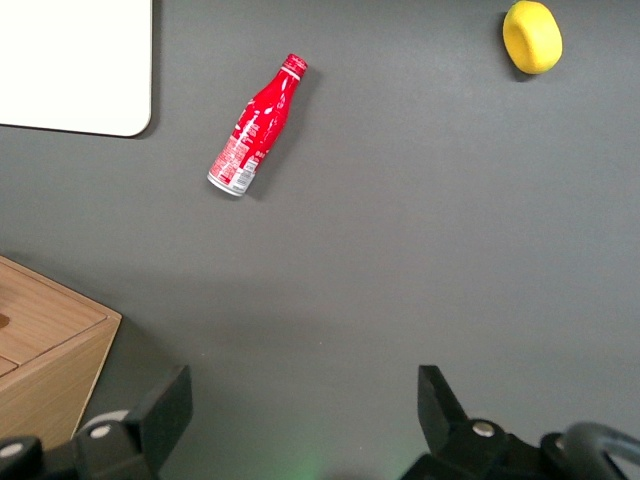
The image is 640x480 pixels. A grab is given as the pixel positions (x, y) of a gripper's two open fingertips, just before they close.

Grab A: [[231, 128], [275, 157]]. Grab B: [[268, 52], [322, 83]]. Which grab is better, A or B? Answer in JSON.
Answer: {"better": "A", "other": "off_balance"}

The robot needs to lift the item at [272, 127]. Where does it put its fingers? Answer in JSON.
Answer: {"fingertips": [[239, 110], [286, 141]]}

